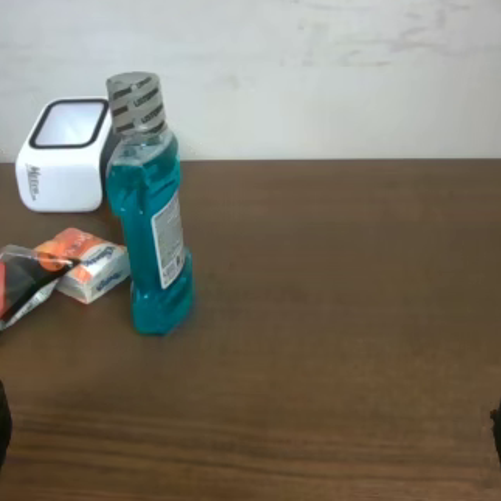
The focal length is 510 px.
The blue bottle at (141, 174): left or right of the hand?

left

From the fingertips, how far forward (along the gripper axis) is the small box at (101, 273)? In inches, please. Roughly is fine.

10 in

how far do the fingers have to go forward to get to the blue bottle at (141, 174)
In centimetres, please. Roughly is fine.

21 cm

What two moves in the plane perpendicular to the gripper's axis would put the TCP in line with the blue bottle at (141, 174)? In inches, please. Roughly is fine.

3 in left, 1 in down

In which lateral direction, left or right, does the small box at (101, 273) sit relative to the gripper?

left

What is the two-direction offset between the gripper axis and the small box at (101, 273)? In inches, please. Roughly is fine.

5 in left, 5 in down

